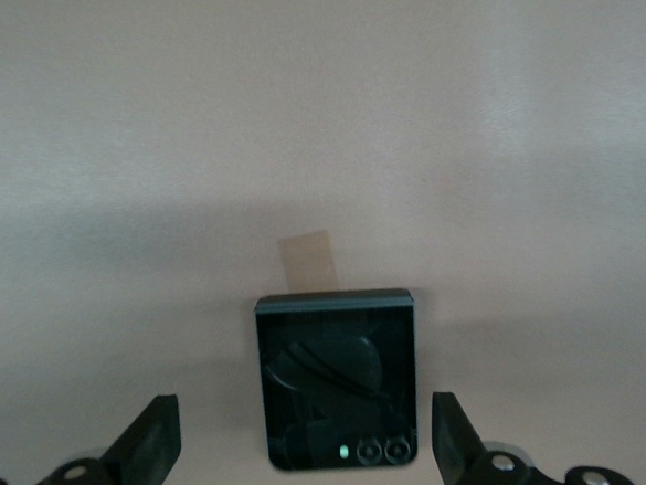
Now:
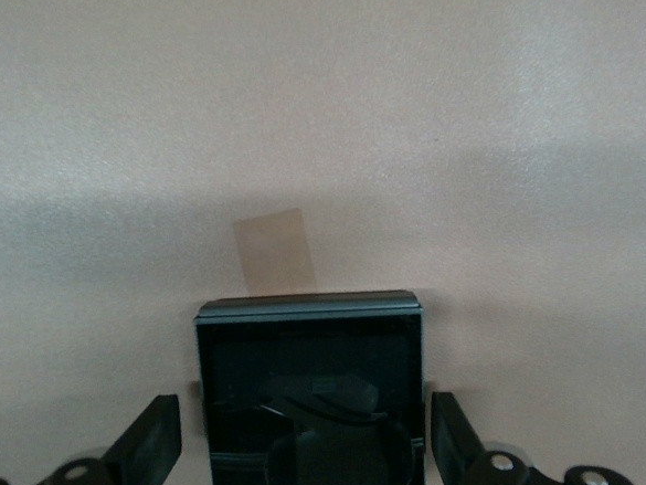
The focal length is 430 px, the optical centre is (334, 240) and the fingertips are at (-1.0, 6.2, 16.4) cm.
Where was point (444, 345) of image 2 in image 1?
[432, 327]
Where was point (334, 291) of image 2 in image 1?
[351, 285]
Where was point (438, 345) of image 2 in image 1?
[428, 328]
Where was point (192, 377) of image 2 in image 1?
[252, 355]
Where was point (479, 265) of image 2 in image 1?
[460, 261]
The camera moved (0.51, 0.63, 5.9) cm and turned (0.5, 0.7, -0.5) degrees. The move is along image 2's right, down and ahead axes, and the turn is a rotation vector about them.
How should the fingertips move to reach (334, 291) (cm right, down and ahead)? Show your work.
In image 1: (351, 285)
Lens distortion: small, but the shift is too small to rely on once the turn is undone
Estimated depth: about 14.5 cm
Right of the camera = (x - centre x) * depth / focal length = (334 - 334) * 14.5 / 430 = 0.0 cm
Down from the camera = (y - centre y) * depth / focal length = (291 - 240) * 14.5 / 430 = 1.7 cm
From the fingertips = (right, down, depth) - fingertips = (0.0, 1.7, 14.5) - (-1.0, 6.2, 16.4) = (1.0, -4.5, -1.9) cm
Between the fingers? no
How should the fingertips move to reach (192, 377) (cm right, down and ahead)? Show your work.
In image 1: (252, 355)
Lens distortion: small
Corrected for the turn = (252, 355) rotated by (-0.5, -0.7, 0.5) degrees = (245, 359)
Shift in x = 245 - 192 = 53 px
Pixels from centre = 245 - 334 = -89 px
Depth = (focal length * move right - pixels from centre * move ahead) / shift = (430 * 0.51 - (-89) * 5.9) / 53 = (219.3 - (-525.1)) / 53 = 744.4 / 53 = 14.0 cm
Right of the camera = (x - centre x) * depth / focal length = (192 - 334) * 14.0 / 430 = -4.6 cm
Down from the camera = (y - centre y) * depth / focal length = (377 - 240) * 14.0 / 430 = 4.5 cm
From the fingertips = (right, down, depth) - fingertips = (-4.6, 4.5, 14.0) - (-1.0, 6.2, 16.4) = (-3.6, -1.7, -2.4) cm
Between the fingers? no
